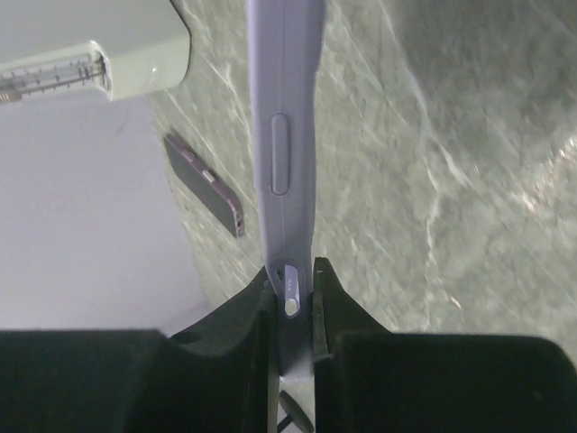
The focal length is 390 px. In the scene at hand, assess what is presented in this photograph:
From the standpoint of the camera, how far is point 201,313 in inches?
45.09

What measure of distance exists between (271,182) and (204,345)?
36 mm

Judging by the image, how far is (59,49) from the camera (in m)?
0.288

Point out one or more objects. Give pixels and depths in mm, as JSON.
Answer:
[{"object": "phone case", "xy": [285, 126], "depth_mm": 79}]

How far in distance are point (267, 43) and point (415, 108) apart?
0.123m

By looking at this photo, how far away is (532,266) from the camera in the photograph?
6.66 inches

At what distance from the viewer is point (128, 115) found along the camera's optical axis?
517 mm

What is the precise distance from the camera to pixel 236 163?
0.382 metres

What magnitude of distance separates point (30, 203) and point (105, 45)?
31.4cm

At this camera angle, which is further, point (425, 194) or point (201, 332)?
point (425, 194)

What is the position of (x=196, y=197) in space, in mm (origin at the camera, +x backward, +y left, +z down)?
(-570, 131, -28)

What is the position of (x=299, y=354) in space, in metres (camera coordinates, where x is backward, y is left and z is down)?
(-0.107, -0.003, 0.038)

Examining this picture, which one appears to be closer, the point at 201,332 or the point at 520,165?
the point at 201,332

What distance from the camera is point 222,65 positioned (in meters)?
0.301

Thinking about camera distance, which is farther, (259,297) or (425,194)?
(425,194)

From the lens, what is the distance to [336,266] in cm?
32.6

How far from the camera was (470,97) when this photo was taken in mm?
151

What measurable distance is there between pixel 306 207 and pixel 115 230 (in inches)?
25.33
